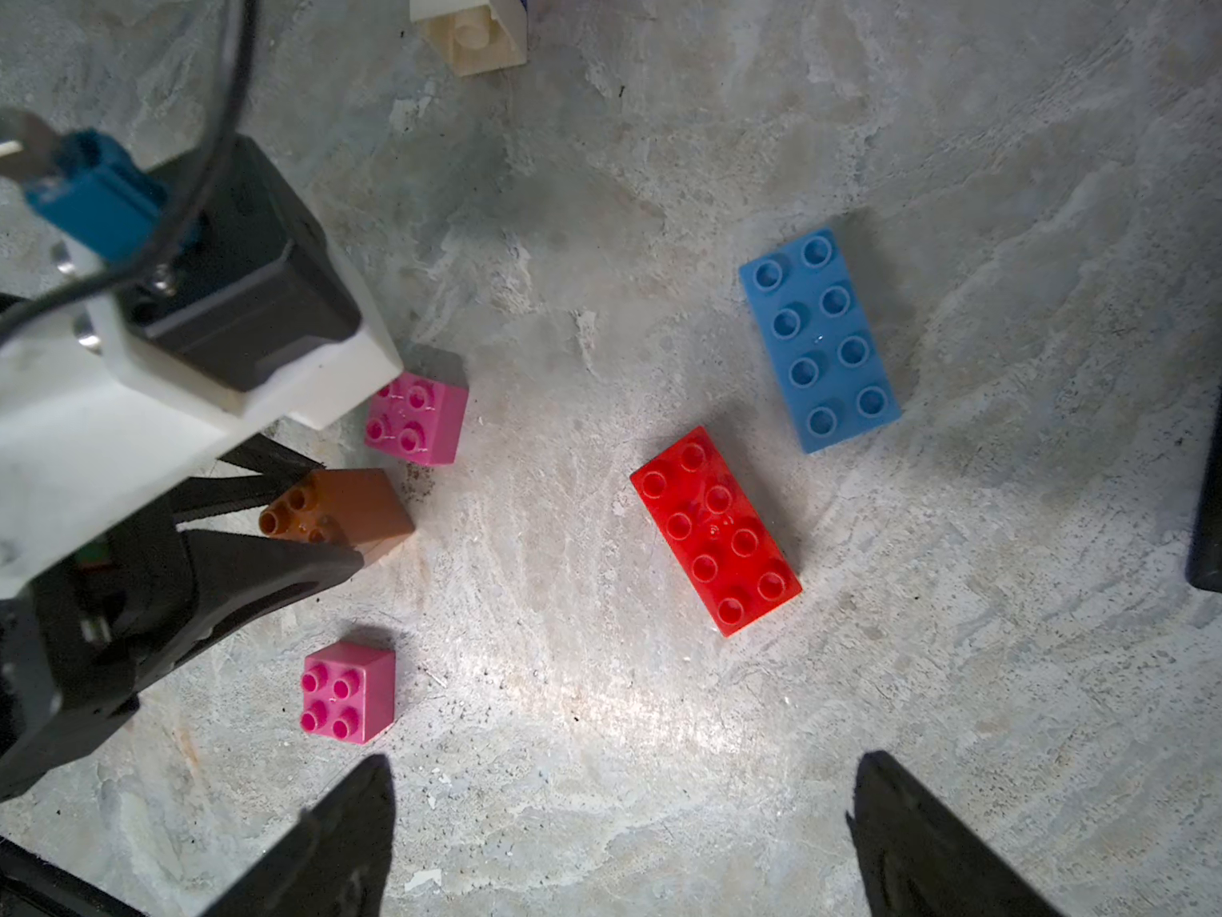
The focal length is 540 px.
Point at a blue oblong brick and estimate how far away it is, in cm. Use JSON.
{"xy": [819, 342], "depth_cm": 17.3}
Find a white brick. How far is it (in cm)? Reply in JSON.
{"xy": [475, 34], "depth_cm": 19.6}
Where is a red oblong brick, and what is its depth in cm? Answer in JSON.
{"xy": [715, 534], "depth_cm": 18.5}
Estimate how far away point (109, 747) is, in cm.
28.5
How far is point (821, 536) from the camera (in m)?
0.196
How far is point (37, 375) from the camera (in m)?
0.105
